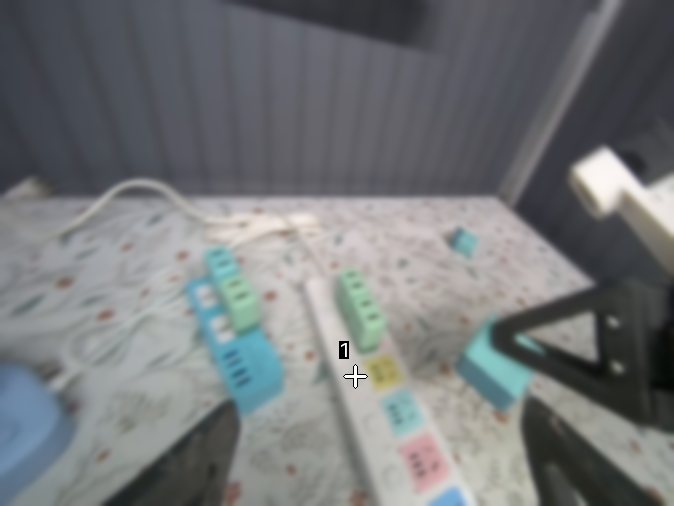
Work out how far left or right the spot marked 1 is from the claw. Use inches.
0.9 in to the left
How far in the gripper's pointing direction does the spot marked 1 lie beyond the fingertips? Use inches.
around 5.8 in
